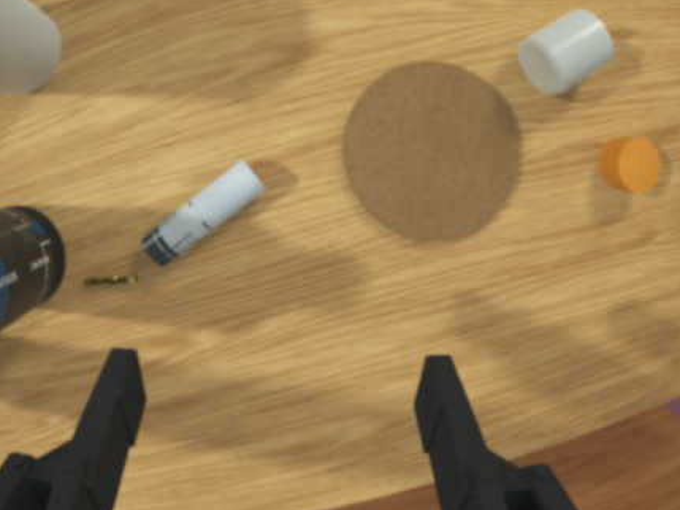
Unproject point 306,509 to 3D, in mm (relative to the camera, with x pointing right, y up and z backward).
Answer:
(-19, -155, -306)

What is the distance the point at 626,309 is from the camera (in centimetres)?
30.2

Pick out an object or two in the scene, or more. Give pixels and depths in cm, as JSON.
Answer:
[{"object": "bolt", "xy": [103, 281], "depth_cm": 26.5}, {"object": "plug", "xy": [566, 51], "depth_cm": 23.4}, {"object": "coaster", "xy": [431, 151], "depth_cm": 27.0}, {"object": "battery", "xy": [203, 213], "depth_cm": 25.1}]

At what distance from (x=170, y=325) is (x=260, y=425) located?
7.6 cm

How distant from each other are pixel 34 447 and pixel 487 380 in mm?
279

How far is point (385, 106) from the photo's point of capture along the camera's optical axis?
10.40 inches

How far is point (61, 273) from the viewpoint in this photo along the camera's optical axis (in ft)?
0.856

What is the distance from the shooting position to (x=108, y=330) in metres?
0.275

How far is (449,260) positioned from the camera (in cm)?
28.5

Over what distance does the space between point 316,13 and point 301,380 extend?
0.194 metres

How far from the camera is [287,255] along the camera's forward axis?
0.277 meters

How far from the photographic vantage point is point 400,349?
292mm

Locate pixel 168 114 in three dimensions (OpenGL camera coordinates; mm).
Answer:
(-85, 72, -258)

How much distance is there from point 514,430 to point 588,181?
0.503 ft

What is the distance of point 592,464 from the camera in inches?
21.37
